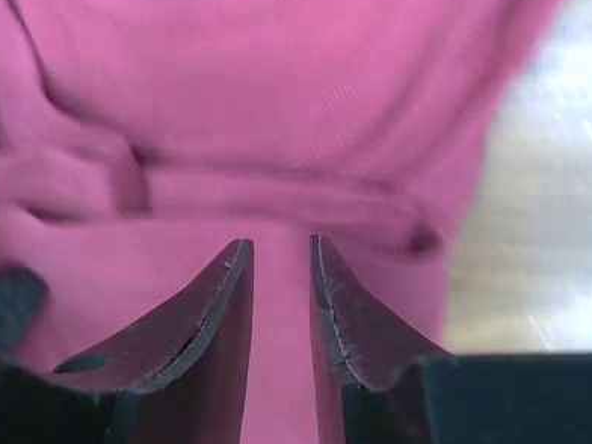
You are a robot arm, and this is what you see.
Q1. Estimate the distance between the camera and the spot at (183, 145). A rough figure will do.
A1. roughly 203 mm

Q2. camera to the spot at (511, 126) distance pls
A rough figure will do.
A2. roughly 180 mm

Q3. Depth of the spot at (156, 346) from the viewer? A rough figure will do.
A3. roughly 82 mm

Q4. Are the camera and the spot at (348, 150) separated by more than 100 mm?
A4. yes

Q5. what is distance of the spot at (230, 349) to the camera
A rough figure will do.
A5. roughly 97 mm

